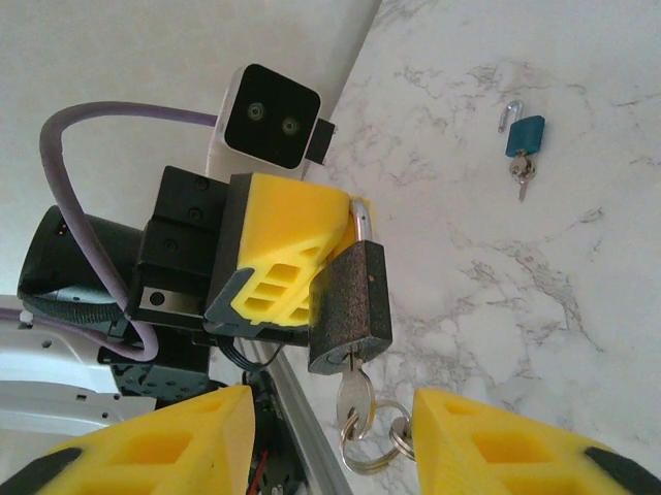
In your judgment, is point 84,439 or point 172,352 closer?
point 84,439

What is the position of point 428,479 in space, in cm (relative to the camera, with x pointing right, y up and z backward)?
(1.9, -4.5, -8.0)

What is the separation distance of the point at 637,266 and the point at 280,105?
0.658 ft

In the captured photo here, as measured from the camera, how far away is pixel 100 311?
0.223 meters

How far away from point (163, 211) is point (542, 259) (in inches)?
8.80

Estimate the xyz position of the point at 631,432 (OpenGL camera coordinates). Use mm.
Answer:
(143, -86, -191)

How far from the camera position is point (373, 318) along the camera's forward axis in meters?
0.097

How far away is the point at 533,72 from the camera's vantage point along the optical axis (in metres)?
0.310

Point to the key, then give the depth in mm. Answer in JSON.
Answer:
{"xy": [355, 398], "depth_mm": 101}

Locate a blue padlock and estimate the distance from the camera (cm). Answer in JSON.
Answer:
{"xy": [525, 136], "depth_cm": 28.5}

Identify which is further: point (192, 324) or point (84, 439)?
point (192, 324)

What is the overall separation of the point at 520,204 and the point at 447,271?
75 millimetres

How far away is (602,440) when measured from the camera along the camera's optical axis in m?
0.200

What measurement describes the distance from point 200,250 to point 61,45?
54.1 centimetres

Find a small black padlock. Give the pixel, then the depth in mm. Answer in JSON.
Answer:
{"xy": [350, 298], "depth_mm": 104}

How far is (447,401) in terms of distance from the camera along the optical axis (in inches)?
3.21

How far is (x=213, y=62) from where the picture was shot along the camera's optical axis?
61.2 centimetres

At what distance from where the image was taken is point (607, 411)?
0.202 m

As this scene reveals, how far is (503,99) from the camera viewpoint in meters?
0.329

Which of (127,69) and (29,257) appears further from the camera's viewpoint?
(127,69)
